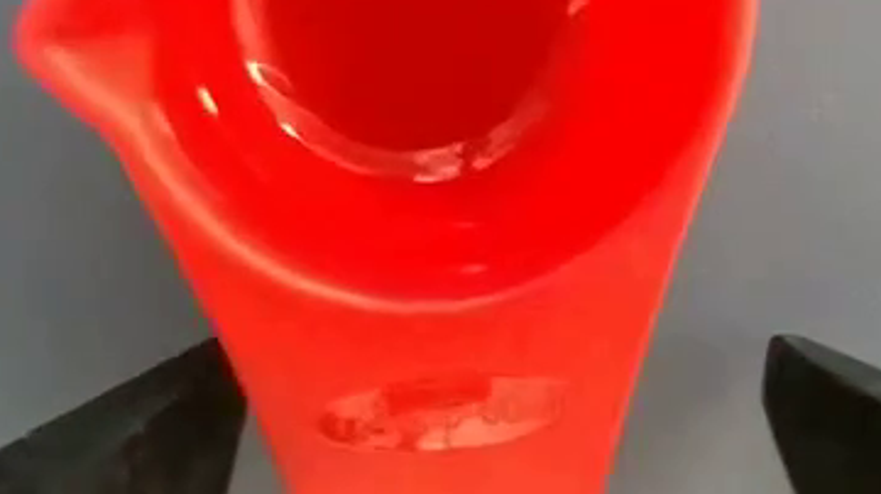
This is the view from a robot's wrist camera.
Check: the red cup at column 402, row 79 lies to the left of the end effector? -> Yes.
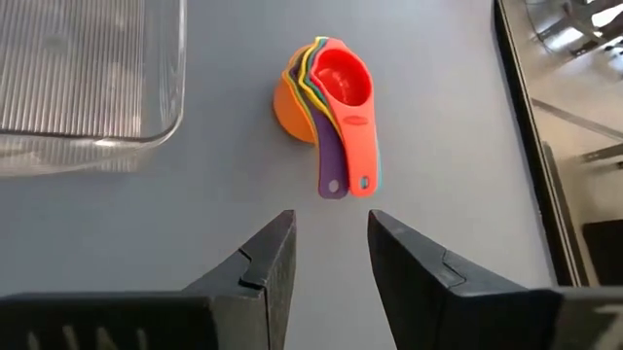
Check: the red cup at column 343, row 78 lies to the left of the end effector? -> No.
